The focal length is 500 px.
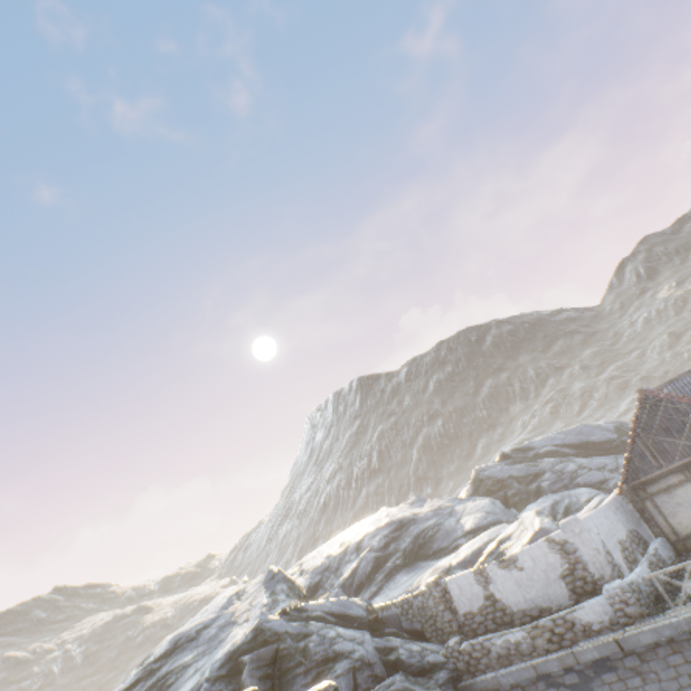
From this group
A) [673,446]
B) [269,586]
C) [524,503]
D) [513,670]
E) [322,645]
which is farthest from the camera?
[524,503]

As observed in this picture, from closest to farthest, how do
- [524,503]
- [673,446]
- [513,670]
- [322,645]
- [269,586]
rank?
[513,670] < [322,645] < [673,446] < [269,586] < [524,503]

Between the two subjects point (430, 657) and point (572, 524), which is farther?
point (430, 657)

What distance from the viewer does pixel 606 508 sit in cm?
2076

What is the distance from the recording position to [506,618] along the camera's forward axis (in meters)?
19.7

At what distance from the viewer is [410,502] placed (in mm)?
39416

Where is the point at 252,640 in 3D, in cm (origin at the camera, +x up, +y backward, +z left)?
(-1181, -2077, 389)

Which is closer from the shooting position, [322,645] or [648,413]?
[322,645]

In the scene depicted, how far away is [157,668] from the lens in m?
26.1

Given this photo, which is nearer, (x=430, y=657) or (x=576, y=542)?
(x=576, y=542)

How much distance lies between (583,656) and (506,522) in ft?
48.3

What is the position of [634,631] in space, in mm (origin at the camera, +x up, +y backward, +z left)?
(-8552, -16479, -8603)

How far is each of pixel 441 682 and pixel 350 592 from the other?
10880 mm

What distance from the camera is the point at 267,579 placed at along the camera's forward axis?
28.2 meters

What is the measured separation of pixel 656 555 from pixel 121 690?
2561cm

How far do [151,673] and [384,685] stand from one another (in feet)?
47.7

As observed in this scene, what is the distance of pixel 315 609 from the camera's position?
71.7 ft

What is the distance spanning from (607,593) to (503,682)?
4.84 metres

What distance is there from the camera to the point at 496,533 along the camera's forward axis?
28892 mm

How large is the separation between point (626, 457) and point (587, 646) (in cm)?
750

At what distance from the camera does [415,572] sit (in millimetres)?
28828

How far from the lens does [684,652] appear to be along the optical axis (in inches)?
625

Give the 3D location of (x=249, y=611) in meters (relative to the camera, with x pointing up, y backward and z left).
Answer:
(-13.30, -25.86, 5.01)
